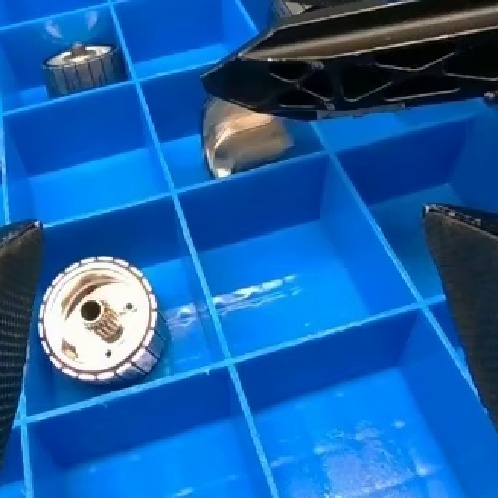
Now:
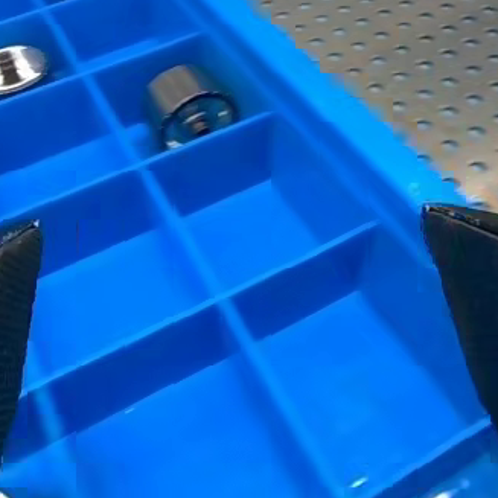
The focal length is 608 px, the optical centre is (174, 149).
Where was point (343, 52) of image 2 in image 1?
out of view
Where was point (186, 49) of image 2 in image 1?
out of view
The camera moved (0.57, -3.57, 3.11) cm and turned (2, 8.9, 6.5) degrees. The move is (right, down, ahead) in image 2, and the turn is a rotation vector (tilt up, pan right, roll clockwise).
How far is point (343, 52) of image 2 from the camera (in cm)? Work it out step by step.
In image 1: out of view, so can't triangulate
Estimated depth ≈ 34.5 cm
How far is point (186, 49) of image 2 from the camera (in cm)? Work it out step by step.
In image 1: out of view, so can't triangulate
Estimated depth ≈ 24.3 cm
